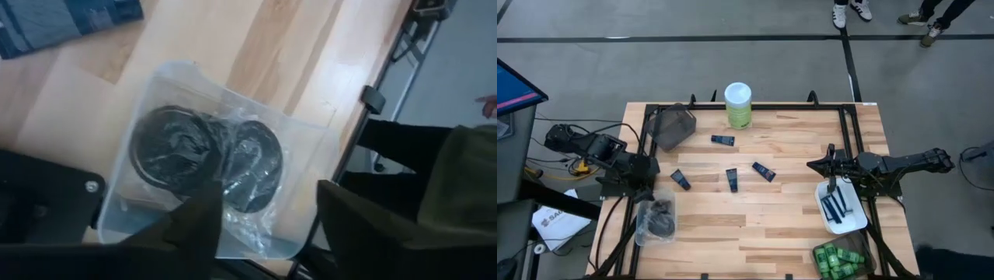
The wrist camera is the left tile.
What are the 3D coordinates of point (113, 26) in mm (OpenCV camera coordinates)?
(-118, -100, 215)

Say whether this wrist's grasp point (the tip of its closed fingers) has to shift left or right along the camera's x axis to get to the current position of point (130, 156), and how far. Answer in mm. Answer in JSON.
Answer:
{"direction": "left", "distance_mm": 123}

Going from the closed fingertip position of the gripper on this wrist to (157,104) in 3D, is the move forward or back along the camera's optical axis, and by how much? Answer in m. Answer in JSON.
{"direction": "forward", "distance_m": 0.137}

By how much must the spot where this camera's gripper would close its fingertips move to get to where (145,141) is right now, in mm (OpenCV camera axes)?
(-109, -20, 128)

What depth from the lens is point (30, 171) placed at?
0.190m

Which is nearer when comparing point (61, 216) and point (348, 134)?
point (61, 216)

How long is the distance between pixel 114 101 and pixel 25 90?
0.062 metres

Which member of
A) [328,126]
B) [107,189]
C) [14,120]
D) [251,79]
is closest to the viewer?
[14,120]

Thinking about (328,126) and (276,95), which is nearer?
(276,95)

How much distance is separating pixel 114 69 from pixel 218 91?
0.103 meters

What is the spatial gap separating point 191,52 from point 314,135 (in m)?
0.214

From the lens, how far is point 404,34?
424 mm

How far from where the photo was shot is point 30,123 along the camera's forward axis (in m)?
0.199

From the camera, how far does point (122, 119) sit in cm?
23.4

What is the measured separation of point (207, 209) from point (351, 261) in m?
0.048

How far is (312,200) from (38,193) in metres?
0.342

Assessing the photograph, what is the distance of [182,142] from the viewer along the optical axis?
251mm

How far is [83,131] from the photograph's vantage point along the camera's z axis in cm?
22.0

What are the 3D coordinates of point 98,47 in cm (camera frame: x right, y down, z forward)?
(-13.0, -8.1, 21.2)

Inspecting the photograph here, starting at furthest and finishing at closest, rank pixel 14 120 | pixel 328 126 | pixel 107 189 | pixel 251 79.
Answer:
pixel 328 126 → pixel 251 79 → pixel 107 189 → pixel 14 120

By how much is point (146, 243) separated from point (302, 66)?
0.319 meters

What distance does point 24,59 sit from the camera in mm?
190

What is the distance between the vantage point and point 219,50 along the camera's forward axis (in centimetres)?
27.0

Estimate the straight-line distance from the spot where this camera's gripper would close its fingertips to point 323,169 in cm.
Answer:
31.4

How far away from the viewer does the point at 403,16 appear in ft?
1.356

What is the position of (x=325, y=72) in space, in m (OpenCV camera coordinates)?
(0.107, -0.100, 0.360)
